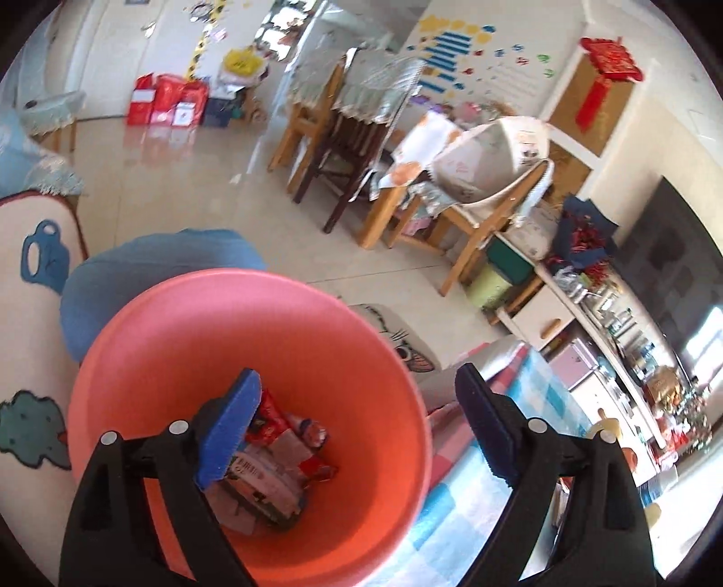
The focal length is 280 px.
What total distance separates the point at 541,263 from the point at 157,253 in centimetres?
158.0

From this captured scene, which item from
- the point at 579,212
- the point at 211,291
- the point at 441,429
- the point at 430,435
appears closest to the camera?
the point at 430,435

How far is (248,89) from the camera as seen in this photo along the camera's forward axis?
2.176 m

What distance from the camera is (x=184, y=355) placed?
18.2 cm

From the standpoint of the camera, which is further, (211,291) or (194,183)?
(194,183)

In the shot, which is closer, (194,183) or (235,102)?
(194,183)

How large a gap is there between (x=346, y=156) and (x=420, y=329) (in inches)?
34.00

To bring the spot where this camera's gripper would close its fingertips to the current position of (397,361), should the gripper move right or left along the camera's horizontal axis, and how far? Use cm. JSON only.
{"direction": "right", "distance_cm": 3.0}

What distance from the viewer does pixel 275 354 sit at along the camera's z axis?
236 mm

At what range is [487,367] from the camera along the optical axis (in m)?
0.314

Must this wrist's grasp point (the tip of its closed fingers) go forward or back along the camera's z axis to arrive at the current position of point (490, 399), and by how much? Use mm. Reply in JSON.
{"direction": "back", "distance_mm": 48}

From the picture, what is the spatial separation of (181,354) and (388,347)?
161 millimetres

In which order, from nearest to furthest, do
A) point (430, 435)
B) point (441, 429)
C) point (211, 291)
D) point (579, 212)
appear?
point (430, 435), point (211, 291), point (441, 429), point (579, 212)

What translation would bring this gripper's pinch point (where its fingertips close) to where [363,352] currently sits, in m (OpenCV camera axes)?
(0.005, 0.010, 0.080)

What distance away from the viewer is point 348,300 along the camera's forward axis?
1.075 meters

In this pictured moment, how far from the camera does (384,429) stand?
0.191m

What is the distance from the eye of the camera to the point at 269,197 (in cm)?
142.1

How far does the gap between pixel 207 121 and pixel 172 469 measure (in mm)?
2998

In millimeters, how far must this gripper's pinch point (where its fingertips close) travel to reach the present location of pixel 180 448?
89

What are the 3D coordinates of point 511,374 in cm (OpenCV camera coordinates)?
(22.5, 11.6, 34.8)

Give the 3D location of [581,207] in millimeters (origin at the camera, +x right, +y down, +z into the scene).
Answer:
(1248, -484, 1112)

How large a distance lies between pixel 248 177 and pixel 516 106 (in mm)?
1844

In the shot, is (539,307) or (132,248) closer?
(132,248)

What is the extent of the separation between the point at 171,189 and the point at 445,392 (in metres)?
1.458

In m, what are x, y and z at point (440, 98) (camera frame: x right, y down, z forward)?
(0.650, -1.537, 1.702)

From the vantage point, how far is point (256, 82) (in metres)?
2.114

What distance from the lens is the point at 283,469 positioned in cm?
20.7
